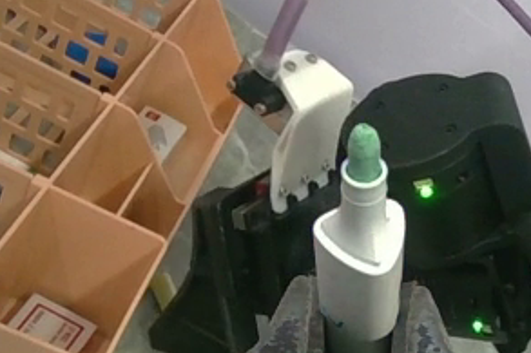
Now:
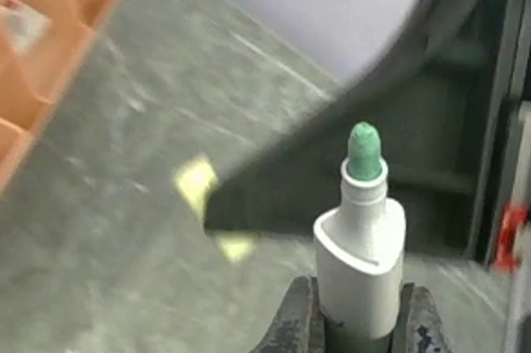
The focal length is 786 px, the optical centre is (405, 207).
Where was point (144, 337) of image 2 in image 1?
out of view
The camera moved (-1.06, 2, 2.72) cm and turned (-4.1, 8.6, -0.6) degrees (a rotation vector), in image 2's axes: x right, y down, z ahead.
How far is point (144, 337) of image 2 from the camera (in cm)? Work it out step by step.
In image 1: out of view, so can't triangulate
Estimated depth ~ 41.1 cm
